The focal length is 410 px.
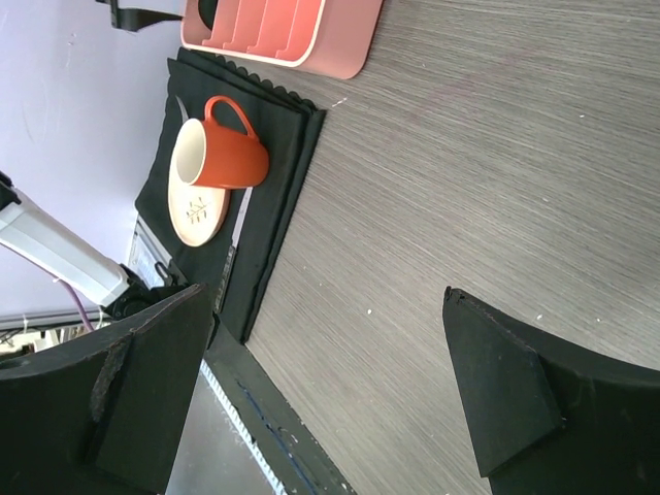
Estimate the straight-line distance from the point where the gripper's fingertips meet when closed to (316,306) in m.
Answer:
0.350

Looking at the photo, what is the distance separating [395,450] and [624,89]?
0.371 metres

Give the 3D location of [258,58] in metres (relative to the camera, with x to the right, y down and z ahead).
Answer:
(-0.077, -0.199, 0.423)

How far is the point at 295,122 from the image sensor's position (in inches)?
19.27

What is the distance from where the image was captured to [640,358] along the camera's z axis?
26.8cm

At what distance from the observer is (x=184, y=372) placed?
0.405 ft

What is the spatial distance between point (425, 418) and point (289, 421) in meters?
0.218

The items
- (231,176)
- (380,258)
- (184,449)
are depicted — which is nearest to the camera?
(380,258)

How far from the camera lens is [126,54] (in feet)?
2.359

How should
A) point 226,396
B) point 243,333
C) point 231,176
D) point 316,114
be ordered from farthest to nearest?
point 226,396, point 243,333, point 231,176, point 316,114

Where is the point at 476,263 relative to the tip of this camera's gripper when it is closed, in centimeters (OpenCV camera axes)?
(12.9, -0.4, 20.0)

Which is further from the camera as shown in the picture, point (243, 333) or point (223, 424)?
point (223, 424)

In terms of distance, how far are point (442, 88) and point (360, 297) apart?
0.226 metres

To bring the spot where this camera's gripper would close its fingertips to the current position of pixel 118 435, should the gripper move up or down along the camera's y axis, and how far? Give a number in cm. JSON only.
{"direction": "down", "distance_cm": 2.3}

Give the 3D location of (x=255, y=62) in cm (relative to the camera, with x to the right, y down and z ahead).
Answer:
(-11.1, -26.9, 58.6)

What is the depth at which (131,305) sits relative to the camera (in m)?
0.613

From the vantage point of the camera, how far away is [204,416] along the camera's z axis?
699mm

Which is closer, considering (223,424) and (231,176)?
(231,176)

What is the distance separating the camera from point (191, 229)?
0.693 m

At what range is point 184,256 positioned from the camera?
72.6cm

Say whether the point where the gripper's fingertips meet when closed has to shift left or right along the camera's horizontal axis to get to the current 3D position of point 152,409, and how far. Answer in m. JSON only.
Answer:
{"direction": "left", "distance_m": 0.043}

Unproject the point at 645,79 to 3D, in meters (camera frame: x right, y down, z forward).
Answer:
(0.209, -0.111, 0.266)

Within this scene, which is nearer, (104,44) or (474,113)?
(474,113)

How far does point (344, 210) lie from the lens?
1.504 feet

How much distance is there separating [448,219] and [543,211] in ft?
0.269

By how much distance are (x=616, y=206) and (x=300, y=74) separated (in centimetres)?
38.7

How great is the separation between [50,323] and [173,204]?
1.651ft
